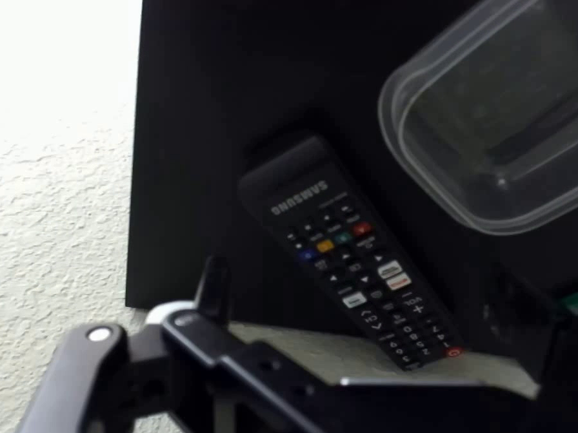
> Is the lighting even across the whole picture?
No, it's bright at the upper left and dark elsewhere.
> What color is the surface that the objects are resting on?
Black.
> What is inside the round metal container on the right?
It's clear plastic, not metal, and looks empty.
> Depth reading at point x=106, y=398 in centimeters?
8.8 centimetres.
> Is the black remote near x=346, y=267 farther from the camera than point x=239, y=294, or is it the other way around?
Point x=239, y=294.
